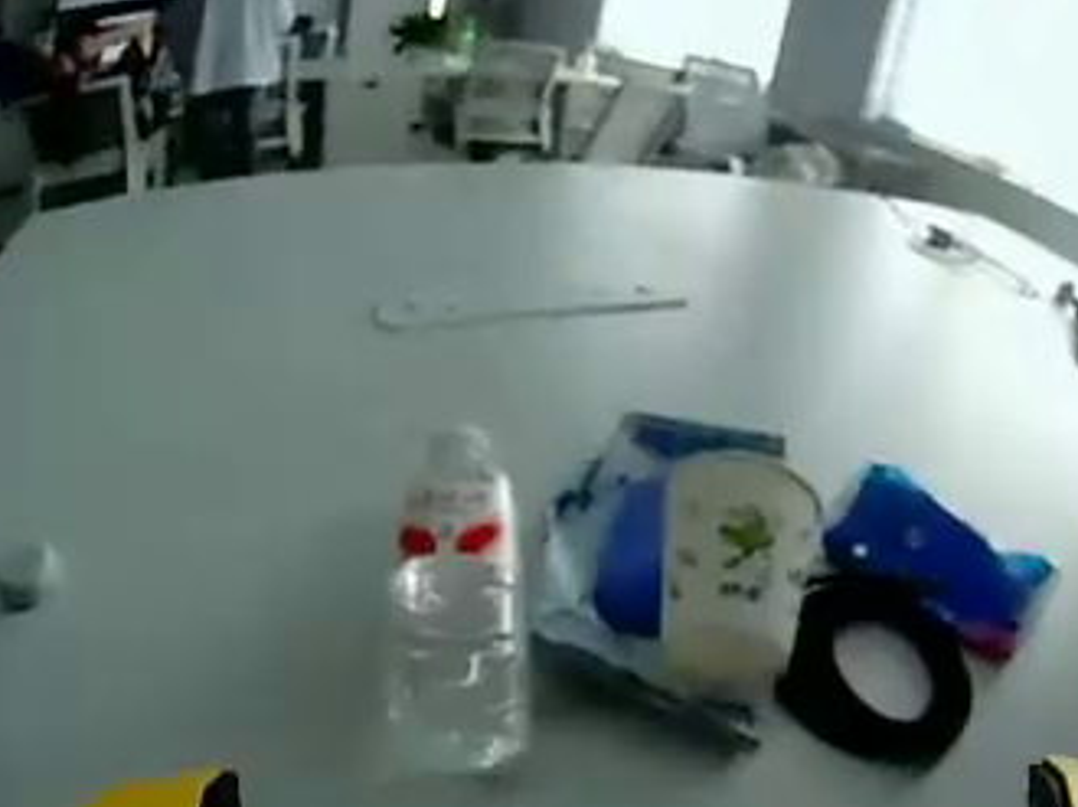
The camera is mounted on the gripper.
In the real world, how wide is the white paper cup, in cm? The white paper cup: about 5.6 centimetres.
Give me a length estimate for the white paper cup. Report lengths in cm. I'd guess 10.2 centimetres.
